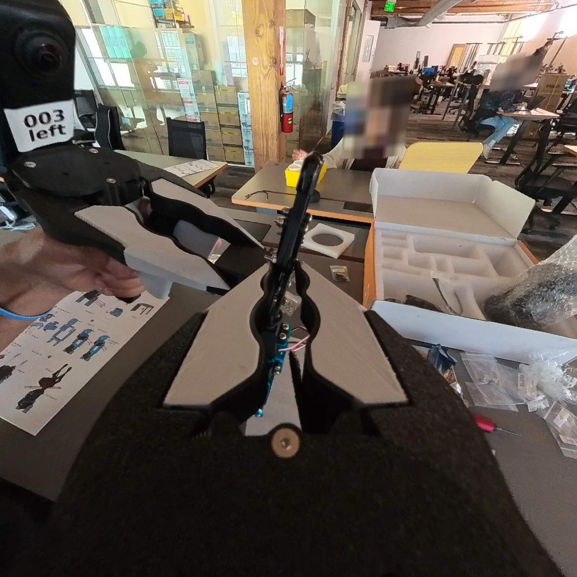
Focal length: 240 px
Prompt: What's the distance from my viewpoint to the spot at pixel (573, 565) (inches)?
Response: 10.1

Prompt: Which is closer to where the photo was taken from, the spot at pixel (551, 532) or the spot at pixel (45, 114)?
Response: spot at pixel (45, 114)

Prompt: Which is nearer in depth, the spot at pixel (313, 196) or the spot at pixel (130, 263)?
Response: spot at pixel (130, 263)

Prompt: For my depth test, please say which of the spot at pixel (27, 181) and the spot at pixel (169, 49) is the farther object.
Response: spot at pixel (169, 49)

